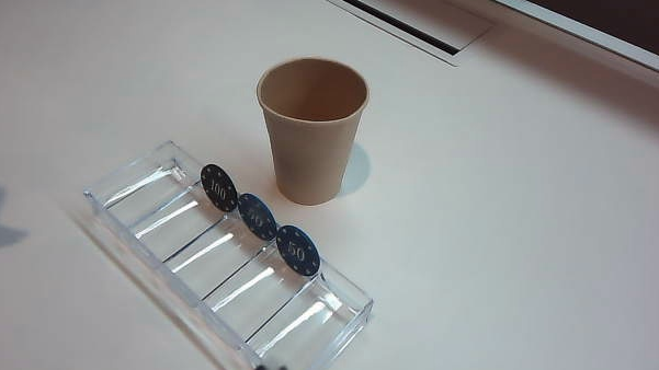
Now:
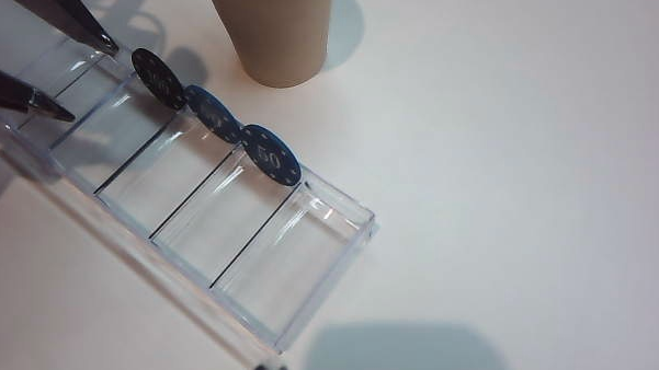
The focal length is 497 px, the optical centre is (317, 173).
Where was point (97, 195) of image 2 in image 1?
[159, 268]
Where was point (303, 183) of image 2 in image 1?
[319, 274]
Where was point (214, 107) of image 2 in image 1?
[261, 211]
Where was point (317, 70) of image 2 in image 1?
[334, 195]
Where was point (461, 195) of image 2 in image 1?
[437, 298]
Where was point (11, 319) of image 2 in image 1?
[78, 357]
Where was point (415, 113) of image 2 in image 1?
[405, 234]
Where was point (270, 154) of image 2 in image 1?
[297, 249]
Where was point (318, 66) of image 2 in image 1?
[335, 192]
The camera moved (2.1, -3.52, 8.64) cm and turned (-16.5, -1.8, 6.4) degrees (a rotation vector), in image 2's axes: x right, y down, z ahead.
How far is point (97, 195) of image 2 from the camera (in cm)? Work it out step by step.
In image 1: (159, 268)
Lens distortion: small
With the camera's turn undone = (159, 268) rotated by (16.5, 1.8, -6.4) degrees = (182, 139)
Shift in x = 182 - 97 = 85 px
Pixels from centre = 182 - 317 = -135 px
Depth = (focal length * move right - pixels from centre * move ahead) / shift = (497 * 2.1 - (-135) * 8.64) / 85 = (1043.7 - (-1166.4)) / 85 = 2210.1 / 85 = 26.0 cm
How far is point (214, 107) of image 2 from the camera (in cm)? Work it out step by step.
In image 1: (261, 211)
Lens distortion: small
With the camera's turn undone = (261, 211) rotated by (16.5, 1.8, -6.4) degrees = (272, 72)
Shift in x = 272 - 214 = 58 px
Pixels from centre = 272 - 317 = -45 px
Depth = (focal length * move right - pixels from centre * move ahead) / shift = (497 * 2.1 - (-45) * 8.64) / 58 = (1043.7 - (-388.8)) / 58 = 1432.5 / 58 = 24.7 cm
